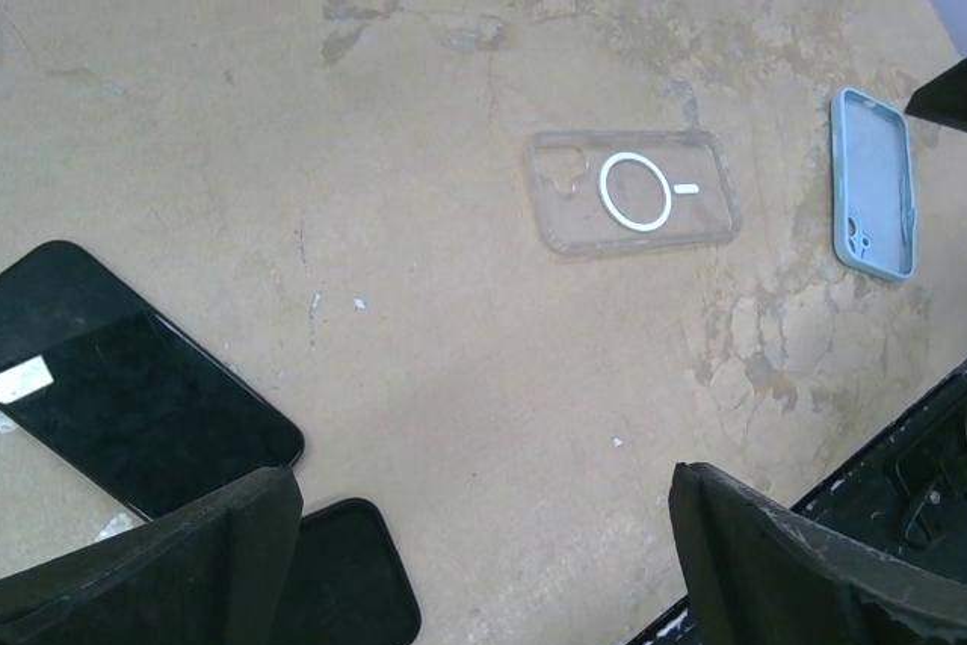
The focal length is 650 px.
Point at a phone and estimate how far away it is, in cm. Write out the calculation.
Position in the image: (55, 340)
Edges: (62, 455), (172, 323)
Apparent size = sqrt((172 - 62)^2 + (455 - 323)^2) = 172 px
Actual size: about 7.1 cm
Distance from the camera = focal length * actual size / apparent size = 650 * 7.1 / 172 = 26.8 cm
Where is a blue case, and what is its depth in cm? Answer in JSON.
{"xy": [869, 127], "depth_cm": 52.7}
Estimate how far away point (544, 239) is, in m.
0.388
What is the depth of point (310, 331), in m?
0.324
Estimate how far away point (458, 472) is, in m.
0.339
